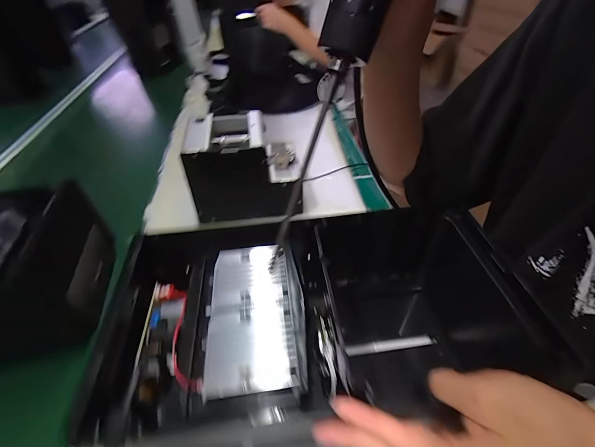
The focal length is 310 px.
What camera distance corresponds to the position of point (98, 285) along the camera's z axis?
1.479 ft

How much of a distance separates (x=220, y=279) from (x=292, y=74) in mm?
722

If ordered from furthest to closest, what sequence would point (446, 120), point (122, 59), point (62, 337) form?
point (122, 59) > point (62, 337) > point (446, 120)

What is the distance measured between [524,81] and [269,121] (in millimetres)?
618

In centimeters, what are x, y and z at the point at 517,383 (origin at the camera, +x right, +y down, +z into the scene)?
(13.5, 9.8, 19.0)

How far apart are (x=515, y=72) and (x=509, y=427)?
0.831ft

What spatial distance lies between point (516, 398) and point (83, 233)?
52.1cm

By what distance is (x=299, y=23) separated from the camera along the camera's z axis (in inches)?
51.65

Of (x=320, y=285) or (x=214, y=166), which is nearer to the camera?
(x=320, y=285)

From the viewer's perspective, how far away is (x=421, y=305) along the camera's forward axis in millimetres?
428

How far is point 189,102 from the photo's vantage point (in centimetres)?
88.5

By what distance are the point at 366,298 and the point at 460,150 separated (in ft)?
0.723

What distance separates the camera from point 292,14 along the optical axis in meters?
1.247

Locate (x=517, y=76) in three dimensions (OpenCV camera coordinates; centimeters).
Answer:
(17.6, -11.8, 24.8)

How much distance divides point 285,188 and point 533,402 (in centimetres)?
39.5

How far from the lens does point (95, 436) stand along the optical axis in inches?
7.76

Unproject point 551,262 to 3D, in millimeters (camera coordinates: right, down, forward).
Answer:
(202, 31, 247)

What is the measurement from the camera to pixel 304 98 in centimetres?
98.8

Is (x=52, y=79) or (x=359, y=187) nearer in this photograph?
(x=359, y=187)

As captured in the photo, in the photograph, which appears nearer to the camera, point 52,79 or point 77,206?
point 77,206

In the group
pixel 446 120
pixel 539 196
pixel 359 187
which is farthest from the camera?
pixel 359 187

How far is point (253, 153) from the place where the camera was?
45.6 centimetres

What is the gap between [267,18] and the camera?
117.3 centimetres
